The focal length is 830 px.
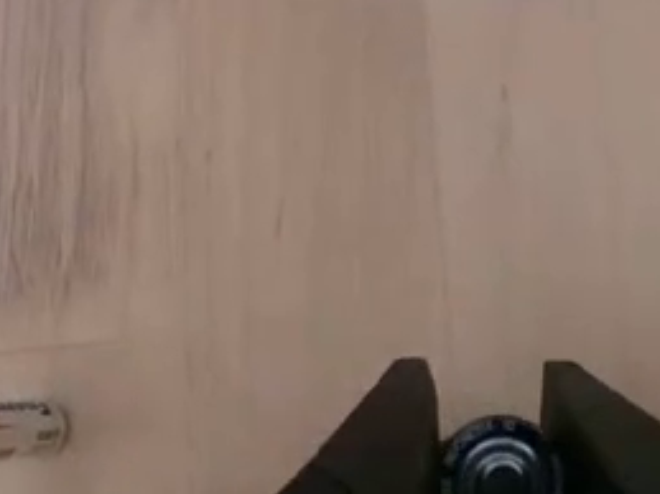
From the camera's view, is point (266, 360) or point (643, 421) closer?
point (643, 421)

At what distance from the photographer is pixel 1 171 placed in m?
0.165

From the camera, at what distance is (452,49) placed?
0.475 ft

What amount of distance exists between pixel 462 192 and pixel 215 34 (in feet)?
0.184

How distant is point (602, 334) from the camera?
12.9 cm

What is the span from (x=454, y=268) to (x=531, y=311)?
0.015 metres

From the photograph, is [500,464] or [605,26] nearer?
[500,464]

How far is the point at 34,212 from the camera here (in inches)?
6.37

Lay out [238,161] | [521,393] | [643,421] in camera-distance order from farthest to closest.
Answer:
[238,161] → [521,393] → [643,421]

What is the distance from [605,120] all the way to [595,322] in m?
0.034

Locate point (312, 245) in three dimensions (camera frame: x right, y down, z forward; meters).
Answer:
(-0.003, 0.000, 0.146)

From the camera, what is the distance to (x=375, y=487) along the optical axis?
0.069 metres

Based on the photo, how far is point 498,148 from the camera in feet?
0.458

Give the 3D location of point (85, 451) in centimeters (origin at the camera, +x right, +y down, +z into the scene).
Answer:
(-4.2, 3.6, 15.0)

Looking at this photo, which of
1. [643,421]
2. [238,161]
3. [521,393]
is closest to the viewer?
[643,421]

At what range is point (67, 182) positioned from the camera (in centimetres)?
16.1

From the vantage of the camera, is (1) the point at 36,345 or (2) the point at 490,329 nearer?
(2) the point at 490,329

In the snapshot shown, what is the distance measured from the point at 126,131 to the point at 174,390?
0.162 feet

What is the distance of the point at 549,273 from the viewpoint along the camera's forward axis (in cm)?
13.4

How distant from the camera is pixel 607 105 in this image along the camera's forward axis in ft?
0.445

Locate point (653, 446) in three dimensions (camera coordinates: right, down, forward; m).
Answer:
(0.031, 0.019, 0.076)

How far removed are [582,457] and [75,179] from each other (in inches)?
4.47

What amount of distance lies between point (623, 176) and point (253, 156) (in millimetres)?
65
